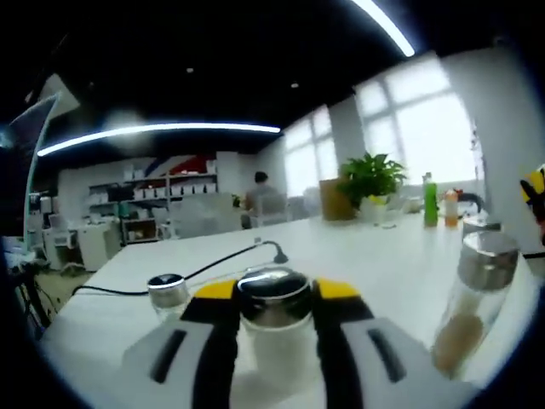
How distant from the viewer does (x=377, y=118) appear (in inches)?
86.00

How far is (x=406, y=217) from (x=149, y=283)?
1.016m

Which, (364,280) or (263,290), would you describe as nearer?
(263,290)

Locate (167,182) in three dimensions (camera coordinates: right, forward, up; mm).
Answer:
(-2904, 4058, 515)

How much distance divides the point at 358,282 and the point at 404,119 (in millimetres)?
2570

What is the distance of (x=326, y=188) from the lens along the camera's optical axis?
104.0 cm

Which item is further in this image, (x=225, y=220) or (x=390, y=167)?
(x=225, y=220)

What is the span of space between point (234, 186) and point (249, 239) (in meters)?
4.468

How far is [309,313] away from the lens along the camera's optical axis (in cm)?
9.4

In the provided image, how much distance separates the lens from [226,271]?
0.390 meters

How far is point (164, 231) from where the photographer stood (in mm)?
2167

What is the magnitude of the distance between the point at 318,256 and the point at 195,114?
3.706 meters

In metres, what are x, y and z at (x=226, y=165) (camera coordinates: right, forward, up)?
(-1.480, 5.041, 1.077)

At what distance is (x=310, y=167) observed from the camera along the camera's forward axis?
368.0 centimetres

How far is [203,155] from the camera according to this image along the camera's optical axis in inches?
188.08

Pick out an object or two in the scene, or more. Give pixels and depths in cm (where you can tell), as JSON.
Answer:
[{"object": "cable", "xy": [214, 262]}, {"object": "white table", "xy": [358, 256], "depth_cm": 39.6}, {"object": "tall shaker", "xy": [473, 293]}, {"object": "small jar", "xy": [168, 291], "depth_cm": 12.8}, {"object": "bottle", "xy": [273, 328], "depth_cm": 8.5}]

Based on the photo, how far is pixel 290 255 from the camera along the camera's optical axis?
19.02 inches

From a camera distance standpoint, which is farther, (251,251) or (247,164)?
(247,164)
